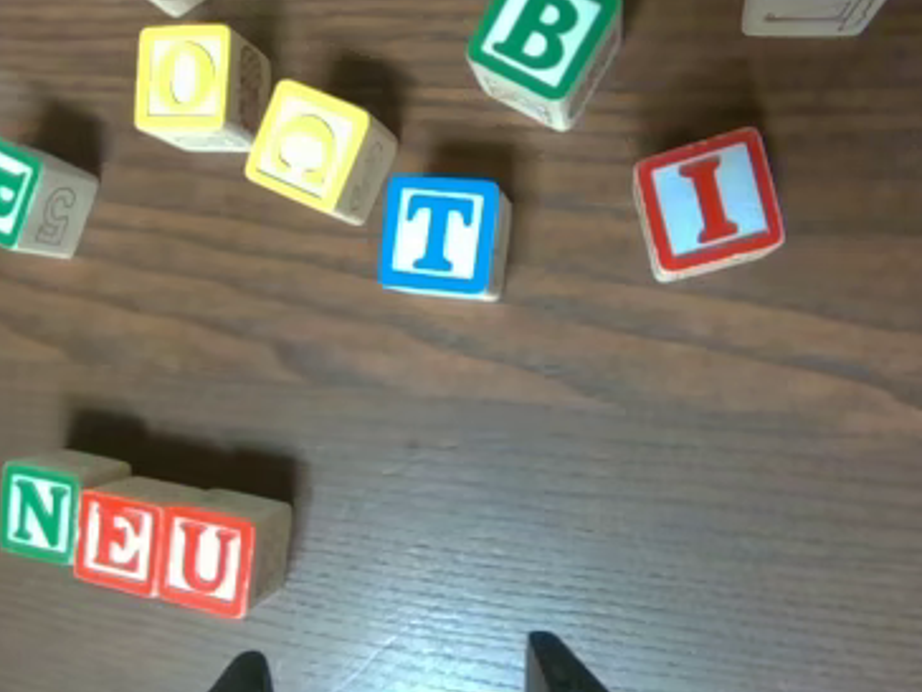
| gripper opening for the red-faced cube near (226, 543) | 4 centimetres |
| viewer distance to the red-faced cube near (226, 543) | 24 centimetres |
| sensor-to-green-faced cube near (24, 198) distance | 26 centimetres |
